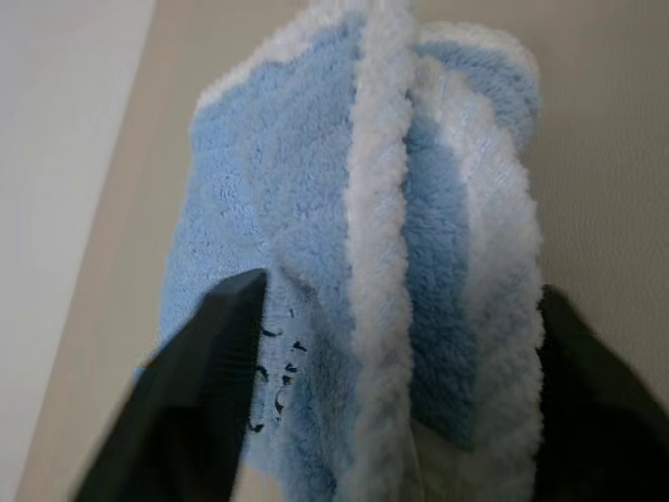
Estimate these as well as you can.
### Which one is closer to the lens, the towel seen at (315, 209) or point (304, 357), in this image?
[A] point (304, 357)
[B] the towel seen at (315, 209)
[B]

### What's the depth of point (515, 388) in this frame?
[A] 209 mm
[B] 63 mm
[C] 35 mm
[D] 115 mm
[B]

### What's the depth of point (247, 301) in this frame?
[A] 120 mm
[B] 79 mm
[B]

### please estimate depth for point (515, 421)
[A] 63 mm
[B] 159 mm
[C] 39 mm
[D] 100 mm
[A]

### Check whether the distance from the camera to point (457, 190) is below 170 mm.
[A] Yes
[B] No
[A]

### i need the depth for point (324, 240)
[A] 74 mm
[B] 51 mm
[A]

